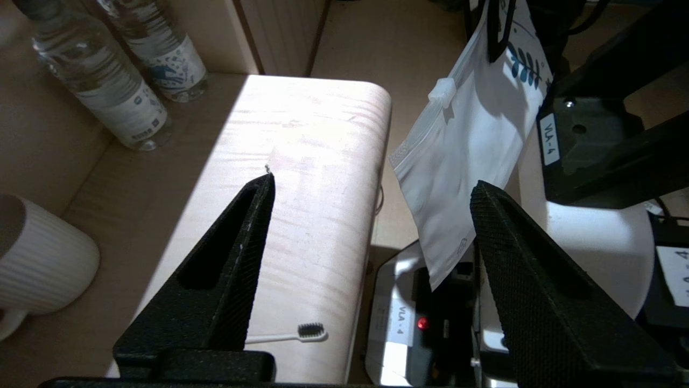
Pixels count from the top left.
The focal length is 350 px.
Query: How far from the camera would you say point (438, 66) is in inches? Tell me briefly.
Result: 62.4 inches, roughly.
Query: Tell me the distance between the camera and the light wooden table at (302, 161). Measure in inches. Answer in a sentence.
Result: Its depth is about 16.9 inches.
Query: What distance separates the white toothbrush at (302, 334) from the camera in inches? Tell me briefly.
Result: Around 12.9 inches.
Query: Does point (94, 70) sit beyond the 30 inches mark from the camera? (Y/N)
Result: N
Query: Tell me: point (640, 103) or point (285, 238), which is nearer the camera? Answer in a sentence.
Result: Point (285, 238) is in front.
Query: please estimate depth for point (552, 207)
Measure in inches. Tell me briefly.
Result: 8.9 inches from the camera.
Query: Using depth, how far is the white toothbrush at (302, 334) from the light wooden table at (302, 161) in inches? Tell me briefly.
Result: Estimated: 7.9 inches.
